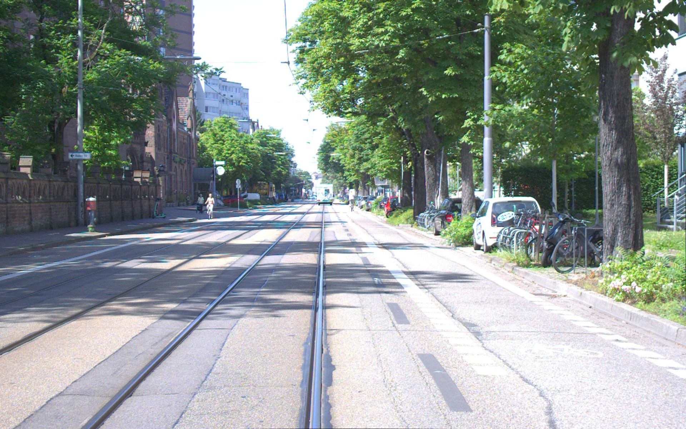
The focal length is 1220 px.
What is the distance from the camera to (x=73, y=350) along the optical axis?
12.0 metres

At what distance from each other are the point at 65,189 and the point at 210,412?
43.0 meters

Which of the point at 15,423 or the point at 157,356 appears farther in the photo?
the point at 157,356

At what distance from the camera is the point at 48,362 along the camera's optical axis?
1118 cm

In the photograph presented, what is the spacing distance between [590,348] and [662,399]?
3208 mm

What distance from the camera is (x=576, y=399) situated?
936 centimetres

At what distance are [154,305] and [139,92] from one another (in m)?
44.9

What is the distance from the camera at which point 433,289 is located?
20136mm

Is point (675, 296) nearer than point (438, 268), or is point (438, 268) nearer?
point (675, 296)

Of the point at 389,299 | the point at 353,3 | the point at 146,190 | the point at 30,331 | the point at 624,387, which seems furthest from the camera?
the point at 146,190

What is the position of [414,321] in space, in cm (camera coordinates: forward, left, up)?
(1486, -90, -134)

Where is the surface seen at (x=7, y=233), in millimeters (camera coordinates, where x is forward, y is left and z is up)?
(41298, 11244, -772)

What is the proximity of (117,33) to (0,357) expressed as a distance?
52124 mm

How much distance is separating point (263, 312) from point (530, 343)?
13.6 feet

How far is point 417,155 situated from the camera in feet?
239

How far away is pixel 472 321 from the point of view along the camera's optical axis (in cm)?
1515

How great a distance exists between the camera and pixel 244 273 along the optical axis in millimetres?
23454

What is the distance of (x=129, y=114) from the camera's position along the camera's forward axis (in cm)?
6023

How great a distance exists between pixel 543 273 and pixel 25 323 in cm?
1115

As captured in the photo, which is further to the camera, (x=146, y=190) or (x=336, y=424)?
(x=146, y=190)

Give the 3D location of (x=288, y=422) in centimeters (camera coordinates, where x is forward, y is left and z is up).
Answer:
(812, 34, -140)

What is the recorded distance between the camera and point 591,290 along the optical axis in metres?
18.8

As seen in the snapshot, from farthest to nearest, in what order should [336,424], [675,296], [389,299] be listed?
[389,299] > [675,296] > [336,424]
